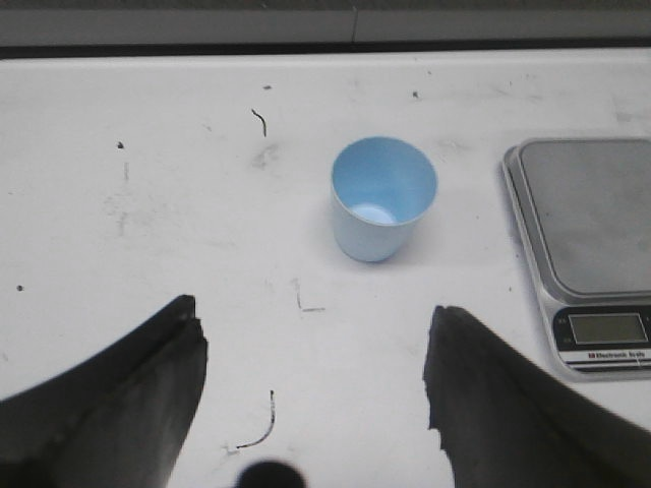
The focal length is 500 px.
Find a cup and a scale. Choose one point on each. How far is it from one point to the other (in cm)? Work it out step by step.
Cup: at (383, 198), depth ≈ 41.4 cm
Scale: at (590, 249), depth ≈ 37.7 cm
Difference in the image plane ≈ 15.5 cm
Depth difference = 41.4 − 37.7 = 3.7 cm
Distance = √(difference in the image plane² + depth difference²) = √(15.5² + 3.7²) = 15.9 cm
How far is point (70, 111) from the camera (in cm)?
45.8
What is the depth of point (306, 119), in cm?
47.2
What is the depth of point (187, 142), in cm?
44.9
